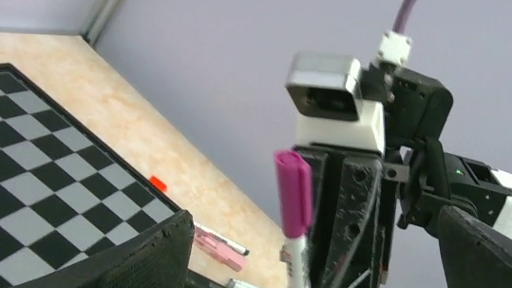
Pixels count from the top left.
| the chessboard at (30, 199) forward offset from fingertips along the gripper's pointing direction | 161 mm |
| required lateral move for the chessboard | left |
